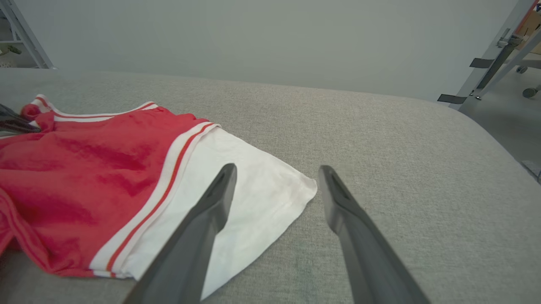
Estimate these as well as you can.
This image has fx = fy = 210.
The z-distance from the camera to the spot at pixel (77,268) is 122 mm.
A straight line from the spot at pixel (151,67) to the spot at pixel (244,209) would be 593 mm long.
Between the spot at pixel (151,67) and the spot at pixel (373,144), the one lying at greater depth is the spot at pixel (151,67).
distance from the spot at pixel (126,85) to the spot at pixel (410,236) is roughly 391 mm
Relative to the spot at pixel (410,236), the spot at pixel (126,85) is further back by 152 mm.
The distance between the lens and the spot at pixel (244,209) is 159 mm.
